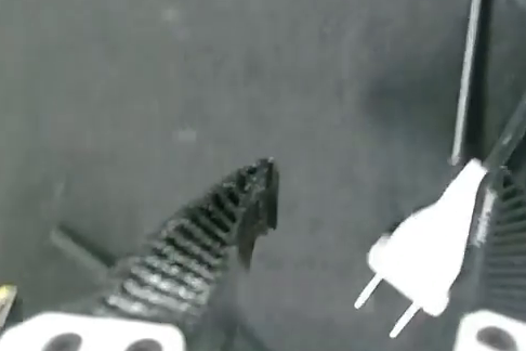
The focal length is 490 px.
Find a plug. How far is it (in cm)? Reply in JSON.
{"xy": [431, 249], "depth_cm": 13.6}
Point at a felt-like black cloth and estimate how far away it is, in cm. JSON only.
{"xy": [188, 16], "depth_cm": 16.6}
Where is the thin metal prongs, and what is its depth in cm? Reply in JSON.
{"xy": [406, 321], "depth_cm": 15.1}
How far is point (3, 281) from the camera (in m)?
0.219
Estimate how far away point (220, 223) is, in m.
0.102
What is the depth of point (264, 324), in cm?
17.0
